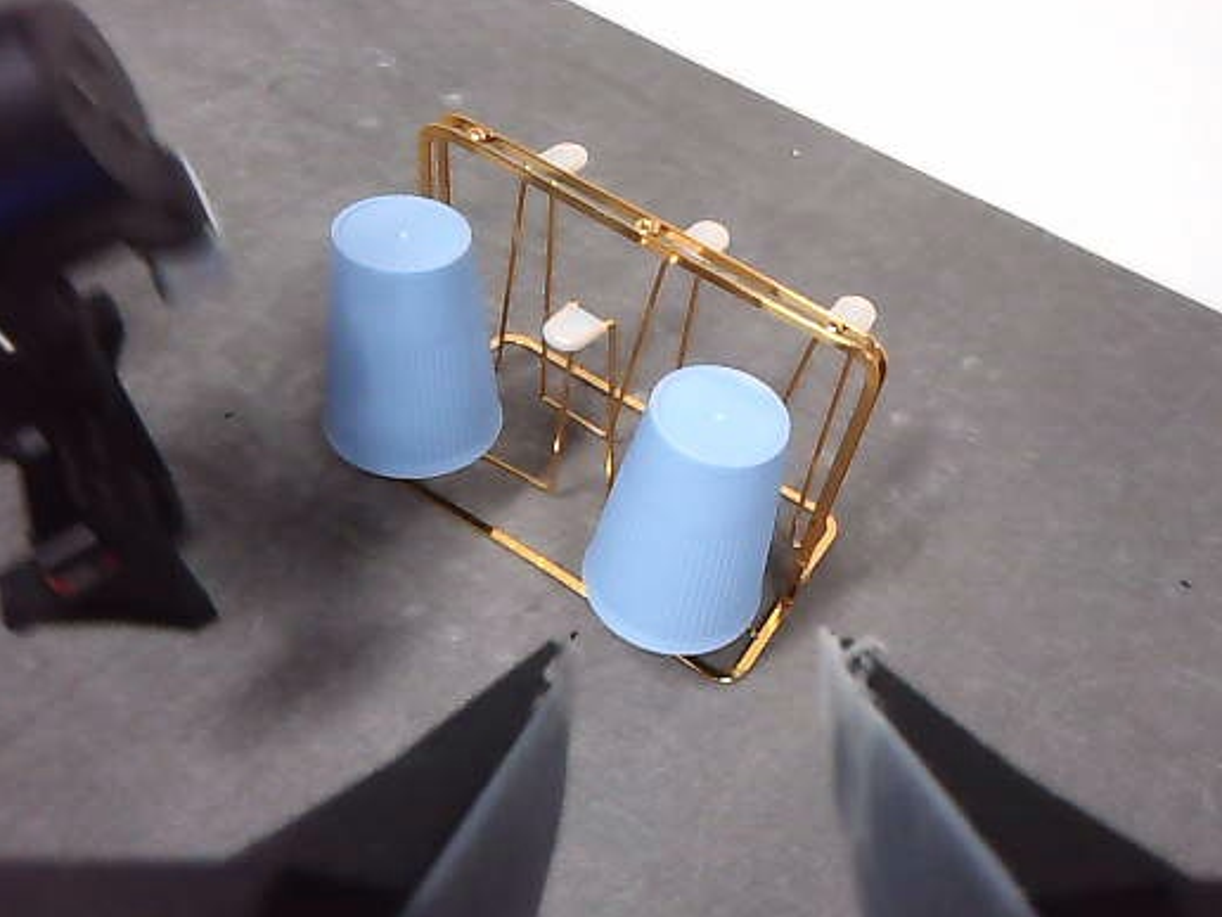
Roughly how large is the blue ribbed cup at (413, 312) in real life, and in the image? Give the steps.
Real size ~ 12.0 cm
Edge pixels: (413, 197), (413, 477)
Size in the image = 477 - 197 = 280 px
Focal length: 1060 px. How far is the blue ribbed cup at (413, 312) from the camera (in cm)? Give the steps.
Distance = focal length * real size / size in the image = 1060 * 12.0 / 280 = 45.4 cm
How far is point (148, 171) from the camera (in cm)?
30.0
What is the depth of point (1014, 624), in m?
0.556
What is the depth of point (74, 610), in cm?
33.2
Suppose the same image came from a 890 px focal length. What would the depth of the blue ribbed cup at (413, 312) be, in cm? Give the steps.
Distance = focal length * real size / size in the image = 890 * 12.0 / 280 = 38.1 cm
